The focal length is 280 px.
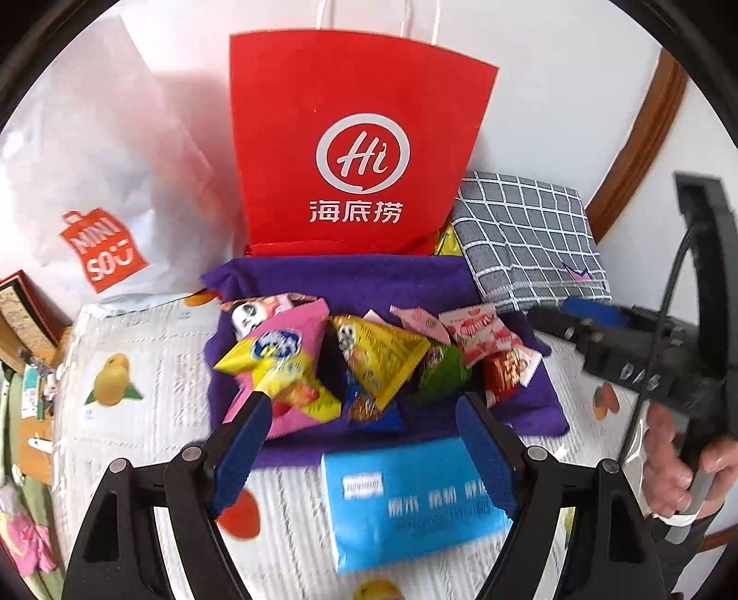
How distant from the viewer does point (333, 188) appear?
247 millimetres

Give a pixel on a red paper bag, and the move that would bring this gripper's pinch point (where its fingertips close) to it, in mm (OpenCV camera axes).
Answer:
[351,153], offset (-10, -181, 87)

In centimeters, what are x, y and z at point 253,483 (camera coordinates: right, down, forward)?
(-9.3, 13.8, 19.8)

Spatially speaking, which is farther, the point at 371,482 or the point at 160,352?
the point at 160,352

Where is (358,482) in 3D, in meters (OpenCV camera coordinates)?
(-0.003, 0.105, 0.163)

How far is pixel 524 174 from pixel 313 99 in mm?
394

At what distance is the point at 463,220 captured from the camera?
1.095ft

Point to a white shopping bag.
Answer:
(106, 185)

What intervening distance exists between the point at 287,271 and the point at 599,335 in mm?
288

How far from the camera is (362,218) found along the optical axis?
0.283 meters

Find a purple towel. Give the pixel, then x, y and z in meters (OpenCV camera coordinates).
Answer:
(369, 277), at (0.008, -0.049, 0.325)

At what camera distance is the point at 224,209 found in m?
0.269

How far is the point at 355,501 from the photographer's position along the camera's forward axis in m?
0.156

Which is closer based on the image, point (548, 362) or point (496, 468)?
point (496, 468)

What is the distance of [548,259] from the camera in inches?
13.87

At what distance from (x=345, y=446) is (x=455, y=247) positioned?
0.271 m

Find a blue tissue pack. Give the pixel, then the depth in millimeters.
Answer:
(406, 503), 157 millimeters

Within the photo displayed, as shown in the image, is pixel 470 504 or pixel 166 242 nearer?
pixel 470 504

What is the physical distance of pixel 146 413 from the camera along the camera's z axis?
209 millimetres

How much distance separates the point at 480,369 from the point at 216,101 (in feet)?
1.342

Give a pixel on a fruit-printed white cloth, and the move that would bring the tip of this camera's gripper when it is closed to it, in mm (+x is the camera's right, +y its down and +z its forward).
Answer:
(139, 369), offset (-240, 19, 100)

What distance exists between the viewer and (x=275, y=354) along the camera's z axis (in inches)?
7.52
